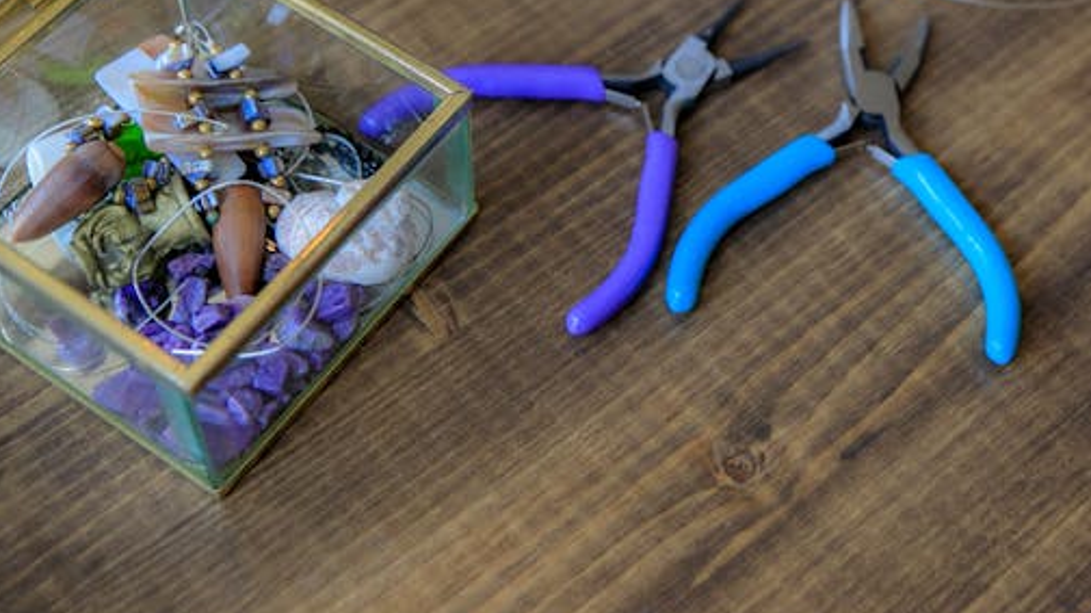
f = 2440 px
Prompt: What's the distance from my viewpoint to the blue rubber grip located at x=973, y=250 (metres)?
Response: roughly 0.621 metres

Prompt: What distance is the purple-handled pliers located at x=620, y=92 from the camera at (metres)?
Response: roughly 0.642 metres

Prompt: Distance of the purple rubber grip located at x=488, y=89 from the lens (metres)?
Response: roughly 0.638 metres

Prompt: So how far away from us is the spot at pixel x=665, y=254 in this picture (metres)?
Response: roughly 0.622 metres

Prompt: how far the blue rubber grip located at x=973, y=250 from the white shell located at x=366, y=243
Use metres.
Response: roughly 0.153 metres

Prompt: Depth reading at the white shell located at x=366, y=243 (metres)?
Response: roughly 0.590 metres

Prompt: For this image, determine the depth of the spot at pixel x=786, y=358. Use metres.
Response: roughly 0.609 metres

Prompt: Guess how far the spot at pixel x=711, y=157 is from the lens. Use metres.
Response: roughly 0.639 metres

